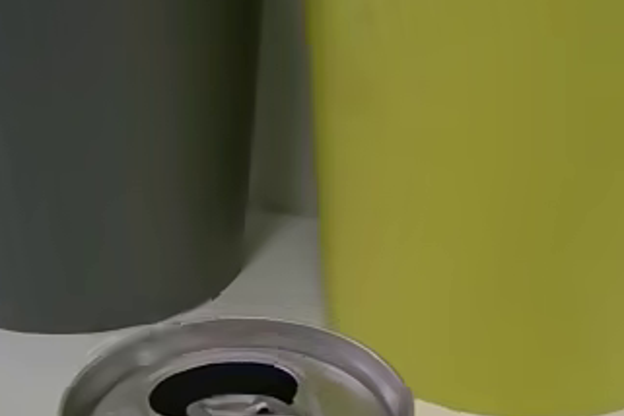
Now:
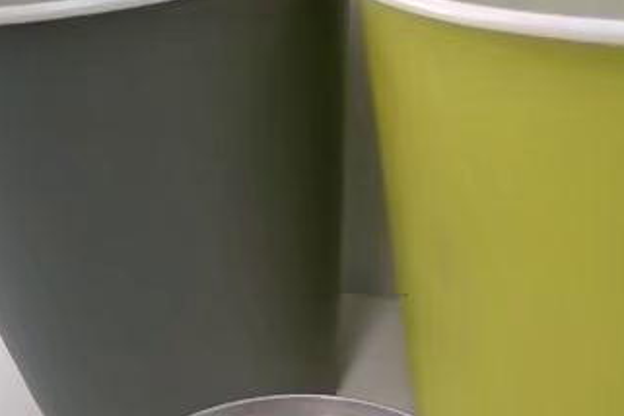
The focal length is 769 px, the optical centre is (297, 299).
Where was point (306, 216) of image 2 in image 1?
[225, 22]
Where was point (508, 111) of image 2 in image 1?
out of view
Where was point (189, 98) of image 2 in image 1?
out of view
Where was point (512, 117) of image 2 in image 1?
out of view
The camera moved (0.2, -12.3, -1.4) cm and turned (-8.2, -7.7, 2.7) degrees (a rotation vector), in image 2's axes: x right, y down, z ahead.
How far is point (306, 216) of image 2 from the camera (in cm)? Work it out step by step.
Match in image 1: (225, 22)
Lens distortion: small
Without the rotation = (225, 22) rotated by (8.2, 7.7, -2.7) degrees = (311, -107)
Shift in y = -107 - 216 = -323 px
Pixels from centre = -107 - 299 = -406 px
Depth = (focal length · move down - pixels from centre · move ahead) / shift = (769 · (-12.3) - (-406) · (-1.4)) / (-323) = (-9458.7 - 568.4) / (-323) = -10027.1 / (-323) = 31.0 cm
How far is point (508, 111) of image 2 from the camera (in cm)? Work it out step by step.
Match in image 1: out of view, so can't triangulate
Estimated depth ≈ 18.1 cm
